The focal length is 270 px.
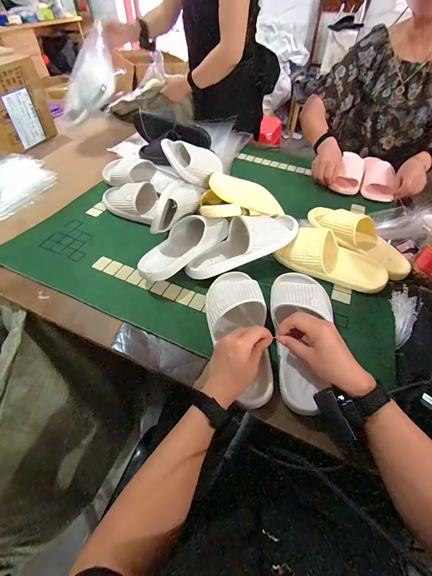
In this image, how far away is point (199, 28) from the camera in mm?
926

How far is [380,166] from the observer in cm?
83.6

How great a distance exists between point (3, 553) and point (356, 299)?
724 millimetres

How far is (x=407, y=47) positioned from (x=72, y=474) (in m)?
1.436

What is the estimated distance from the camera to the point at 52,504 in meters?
0.494

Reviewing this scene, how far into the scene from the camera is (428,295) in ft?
1.633

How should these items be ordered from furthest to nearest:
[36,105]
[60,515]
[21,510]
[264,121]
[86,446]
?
[264,121] > [36,105] > [86,446] > [60,515] > [21,510]

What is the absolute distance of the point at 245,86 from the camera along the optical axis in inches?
40.23

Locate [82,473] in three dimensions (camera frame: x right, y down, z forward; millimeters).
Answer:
(-285, 396, 576)

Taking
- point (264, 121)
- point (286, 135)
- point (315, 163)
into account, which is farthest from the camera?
point (286, 135)

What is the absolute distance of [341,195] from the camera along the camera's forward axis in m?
0.841

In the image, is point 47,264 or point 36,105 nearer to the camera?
point 47,264

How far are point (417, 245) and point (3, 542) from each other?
0.994 metres

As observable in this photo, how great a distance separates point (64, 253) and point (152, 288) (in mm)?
233

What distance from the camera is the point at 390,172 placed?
2.688 feet

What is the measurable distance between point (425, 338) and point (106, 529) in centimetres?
55.1

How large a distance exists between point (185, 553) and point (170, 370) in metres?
0.232

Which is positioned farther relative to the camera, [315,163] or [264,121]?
[264,121]

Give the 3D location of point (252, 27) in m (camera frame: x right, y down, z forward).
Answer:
(0.118, -0.848, 0.877)

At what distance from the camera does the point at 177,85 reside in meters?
0.989

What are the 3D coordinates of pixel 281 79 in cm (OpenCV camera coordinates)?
(56.6, -178.8, 232.0)

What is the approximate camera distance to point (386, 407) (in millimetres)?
360

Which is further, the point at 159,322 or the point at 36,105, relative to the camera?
the point at 36,105
